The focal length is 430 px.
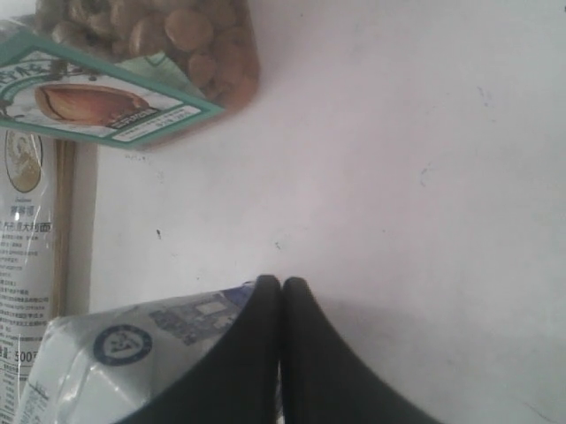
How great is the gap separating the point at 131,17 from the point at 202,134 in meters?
0.064

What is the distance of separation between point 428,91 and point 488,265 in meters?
0.070

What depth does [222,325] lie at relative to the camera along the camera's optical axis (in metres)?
0.143

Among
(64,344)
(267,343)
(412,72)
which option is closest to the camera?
(267,343)

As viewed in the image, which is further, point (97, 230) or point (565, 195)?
point (97, 230)

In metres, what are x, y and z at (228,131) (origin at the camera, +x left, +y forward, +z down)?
(0.027, 0.217, -0.032)

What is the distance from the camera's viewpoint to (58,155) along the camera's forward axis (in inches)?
9.95

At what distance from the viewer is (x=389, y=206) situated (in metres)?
0.177

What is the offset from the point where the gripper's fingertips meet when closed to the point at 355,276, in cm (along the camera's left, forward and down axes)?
(-3.1, 6.1, 0.2)

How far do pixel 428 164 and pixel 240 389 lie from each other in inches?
5.08

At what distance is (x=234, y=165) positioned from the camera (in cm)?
21.3

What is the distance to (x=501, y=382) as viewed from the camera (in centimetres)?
15.4

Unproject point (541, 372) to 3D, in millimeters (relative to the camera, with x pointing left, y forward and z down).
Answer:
(-88, 149, 60)

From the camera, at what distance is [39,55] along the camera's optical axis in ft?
0.430

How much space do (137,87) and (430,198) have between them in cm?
12.0

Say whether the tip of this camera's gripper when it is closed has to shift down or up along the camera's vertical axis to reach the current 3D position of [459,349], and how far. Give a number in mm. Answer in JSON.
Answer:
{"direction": "down", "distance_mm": 25}

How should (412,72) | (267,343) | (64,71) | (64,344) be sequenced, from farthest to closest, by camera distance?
1. (412,72)
2. (64,71)
3. (64,344)
4. (267,343)

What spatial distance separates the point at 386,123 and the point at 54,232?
190 mm

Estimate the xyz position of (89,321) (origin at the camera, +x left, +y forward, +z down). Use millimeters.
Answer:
(52, 118, 34)

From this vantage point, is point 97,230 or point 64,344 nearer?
point 64,344

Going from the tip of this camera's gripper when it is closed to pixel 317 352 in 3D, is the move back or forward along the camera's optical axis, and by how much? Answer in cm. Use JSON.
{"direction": "back", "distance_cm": 4.0}

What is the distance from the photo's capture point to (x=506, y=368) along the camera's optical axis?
154mm

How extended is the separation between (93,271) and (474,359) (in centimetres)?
20.1

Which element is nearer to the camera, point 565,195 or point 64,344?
point 64,344

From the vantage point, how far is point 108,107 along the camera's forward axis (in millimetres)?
176

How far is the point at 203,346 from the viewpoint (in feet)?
0.417

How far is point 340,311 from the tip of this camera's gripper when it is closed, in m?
0.070
